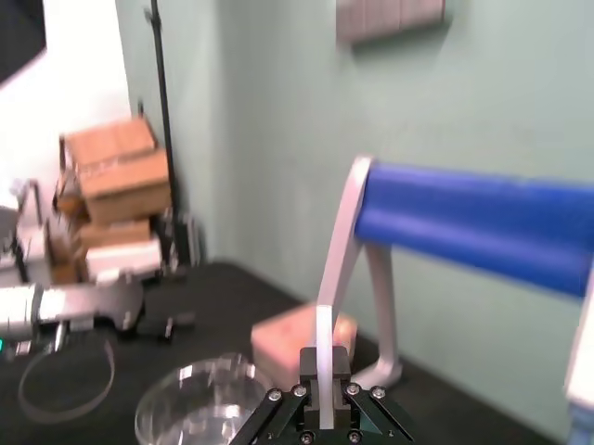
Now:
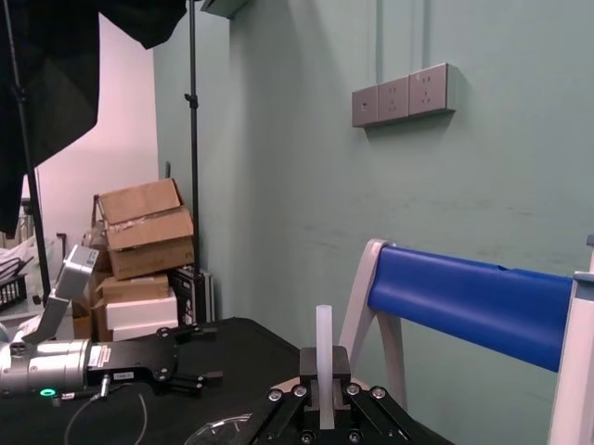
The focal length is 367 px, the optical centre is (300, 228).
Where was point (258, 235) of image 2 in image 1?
[239, 174]
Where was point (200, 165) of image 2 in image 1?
[173, 101]
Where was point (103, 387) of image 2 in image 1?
[57, 337]
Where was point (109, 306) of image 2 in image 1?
[89, 254]
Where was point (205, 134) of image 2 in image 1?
[177, 66]
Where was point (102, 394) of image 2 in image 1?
[56, 345]
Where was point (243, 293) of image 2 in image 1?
[227, 236]
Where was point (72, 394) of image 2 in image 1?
[28, 343]
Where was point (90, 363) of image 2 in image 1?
[41, 312]
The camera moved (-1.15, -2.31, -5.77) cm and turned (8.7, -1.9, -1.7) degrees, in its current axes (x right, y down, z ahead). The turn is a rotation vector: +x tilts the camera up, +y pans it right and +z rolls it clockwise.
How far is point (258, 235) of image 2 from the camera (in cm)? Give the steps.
Match in image 1: (239, 174)
Lens distortion: small
With the camera's turn undone = (239, 174) rotated by (-8.7, 1.9, 1.7) degrees = (253, 229)
Shift in y = 229 - 235 = -6 px, too small to triangulate
Depth ≈ 140.6 cm
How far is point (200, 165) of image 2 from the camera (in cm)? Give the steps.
Match in image 1: (173, 101)
Lens distortion: small
With the camera's turn undone = (173, 101) rotated by (-8.7, 1.9, 1.7) degrees = (194, 158)
Shift in y = 158 - 165 = -7 px, too small to triangulate
Depth ≈ 185.8 cm
